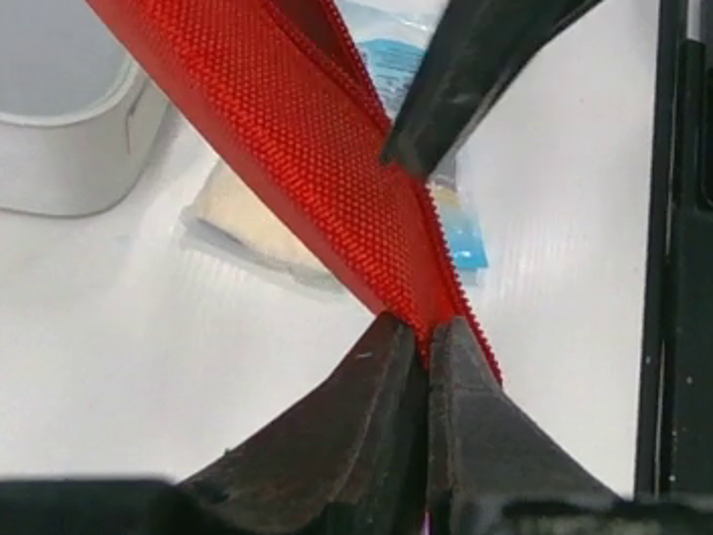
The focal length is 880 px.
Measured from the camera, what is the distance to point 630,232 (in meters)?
0.512

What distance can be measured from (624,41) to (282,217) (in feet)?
1.653

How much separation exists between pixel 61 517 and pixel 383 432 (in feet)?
0.197

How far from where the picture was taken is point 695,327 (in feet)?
1.594

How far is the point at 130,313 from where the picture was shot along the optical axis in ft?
1.454

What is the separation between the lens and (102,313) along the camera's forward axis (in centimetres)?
44.1

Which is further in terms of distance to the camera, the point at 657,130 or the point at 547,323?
the point at 657,130

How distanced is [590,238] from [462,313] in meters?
0.385

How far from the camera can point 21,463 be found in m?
0.405

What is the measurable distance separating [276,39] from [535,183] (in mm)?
395

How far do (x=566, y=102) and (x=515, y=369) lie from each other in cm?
19.1

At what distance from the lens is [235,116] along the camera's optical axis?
5.37 inches

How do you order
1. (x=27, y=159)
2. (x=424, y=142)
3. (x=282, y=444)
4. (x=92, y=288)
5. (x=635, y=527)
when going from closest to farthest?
(x=635, y=527), (x=282, y=444), (x=424, y=142), (x=27, y=159), (x=92, y=288)

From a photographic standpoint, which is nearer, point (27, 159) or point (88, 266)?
point (27, 159)

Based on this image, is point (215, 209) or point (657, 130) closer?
point (215, 209)

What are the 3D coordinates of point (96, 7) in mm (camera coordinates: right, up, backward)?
(-42, 43, -148)

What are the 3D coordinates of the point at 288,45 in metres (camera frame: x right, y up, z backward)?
(-0.011, 0.036, -0.143)

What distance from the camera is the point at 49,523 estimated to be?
35 millimetres

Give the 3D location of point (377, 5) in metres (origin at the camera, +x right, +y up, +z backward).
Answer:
(0.015, 0.170, -0.562)

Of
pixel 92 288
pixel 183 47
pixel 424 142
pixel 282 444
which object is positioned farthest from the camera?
pixel 92 288

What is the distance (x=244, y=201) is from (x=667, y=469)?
26.2 cm

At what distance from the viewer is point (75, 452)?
0.410 meters

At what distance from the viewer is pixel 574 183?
523 millimetres
